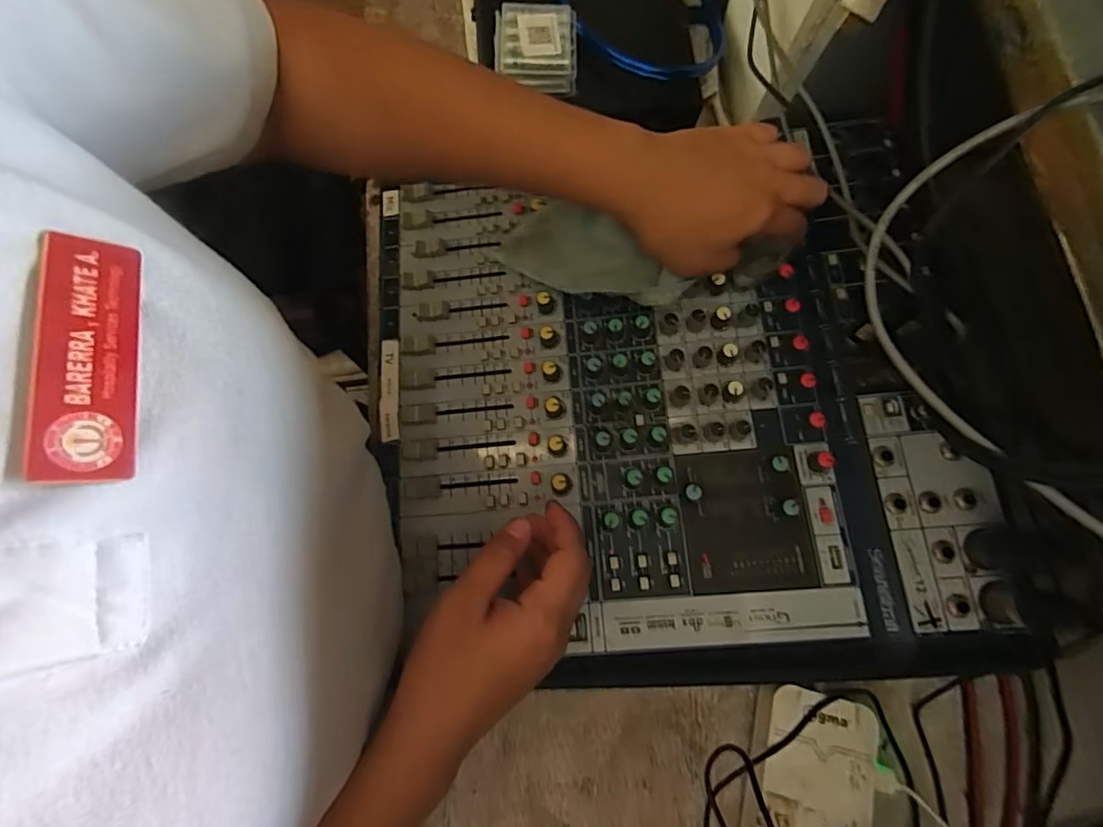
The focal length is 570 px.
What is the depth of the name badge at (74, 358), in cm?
14.8
